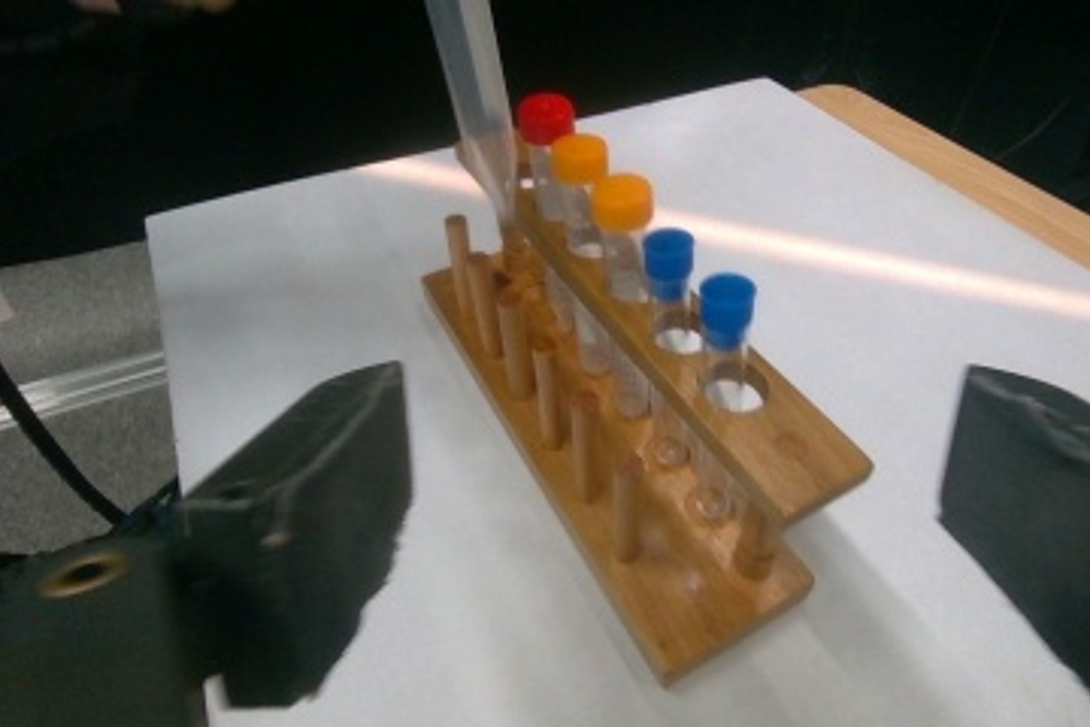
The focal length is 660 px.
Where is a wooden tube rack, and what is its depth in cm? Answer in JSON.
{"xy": [703, 583], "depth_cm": 24.0}
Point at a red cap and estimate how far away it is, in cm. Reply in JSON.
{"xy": [546, 113], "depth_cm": 24.4}
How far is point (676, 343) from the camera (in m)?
0.227
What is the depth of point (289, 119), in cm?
103.7
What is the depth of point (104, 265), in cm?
139.0
